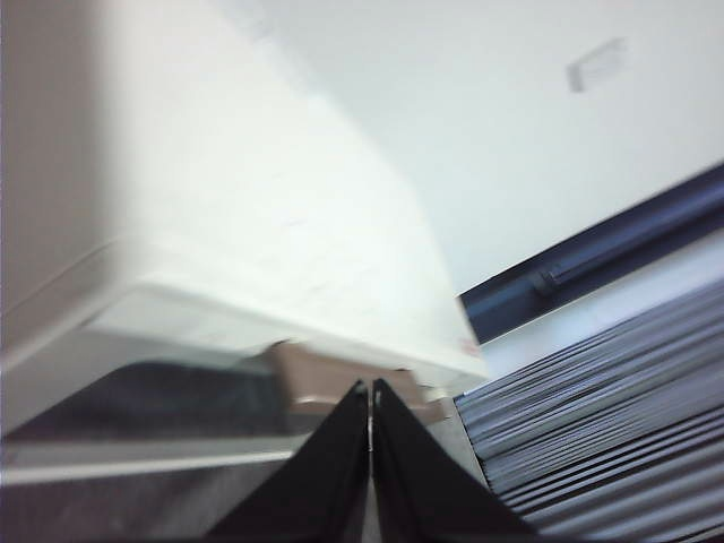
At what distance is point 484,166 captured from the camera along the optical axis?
1.111m

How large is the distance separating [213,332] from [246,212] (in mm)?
48

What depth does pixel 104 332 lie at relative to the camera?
0.156 metres

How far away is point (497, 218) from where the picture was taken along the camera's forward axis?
1.337 m

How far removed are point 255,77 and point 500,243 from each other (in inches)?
51.15

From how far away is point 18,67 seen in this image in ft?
0.620

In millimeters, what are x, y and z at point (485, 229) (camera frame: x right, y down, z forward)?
(309, -115, 1375)

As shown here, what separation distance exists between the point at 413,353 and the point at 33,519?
22.4 centimetres

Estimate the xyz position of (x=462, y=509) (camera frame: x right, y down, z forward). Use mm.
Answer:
(12, 32, 70)

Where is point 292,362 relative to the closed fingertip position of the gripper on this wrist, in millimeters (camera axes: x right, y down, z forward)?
(-32, 7, 82)

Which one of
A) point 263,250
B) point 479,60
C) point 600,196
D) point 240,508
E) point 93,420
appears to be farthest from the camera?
point 600,196

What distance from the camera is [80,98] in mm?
162

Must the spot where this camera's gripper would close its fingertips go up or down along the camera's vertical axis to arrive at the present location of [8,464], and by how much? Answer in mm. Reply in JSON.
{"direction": "down", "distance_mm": 59}

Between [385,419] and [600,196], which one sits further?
[600,196]

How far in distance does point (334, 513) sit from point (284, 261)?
0.142 metres

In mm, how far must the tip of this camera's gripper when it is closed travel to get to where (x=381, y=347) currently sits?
137

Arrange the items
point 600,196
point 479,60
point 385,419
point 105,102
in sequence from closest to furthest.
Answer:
point 385,419, point 105,102, point 479,60, point 600,196

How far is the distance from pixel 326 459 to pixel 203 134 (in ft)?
0.488

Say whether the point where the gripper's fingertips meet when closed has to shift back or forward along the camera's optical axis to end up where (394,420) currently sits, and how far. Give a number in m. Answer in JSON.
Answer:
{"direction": "back", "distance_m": 0.026}

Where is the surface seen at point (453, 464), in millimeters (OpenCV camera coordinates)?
(13, 31, 82)

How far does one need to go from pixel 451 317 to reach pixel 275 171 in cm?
22.3

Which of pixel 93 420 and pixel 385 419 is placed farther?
pixel 93 420

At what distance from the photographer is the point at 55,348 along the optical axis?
0.155m

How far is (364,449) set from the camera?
9.9 centimetres

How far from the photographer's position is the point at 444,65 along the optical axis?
0.836m

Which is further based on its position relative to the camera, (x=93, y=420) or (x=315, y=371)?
(x=93, y=420)

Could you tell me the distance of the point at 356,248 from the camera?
11.40 inches
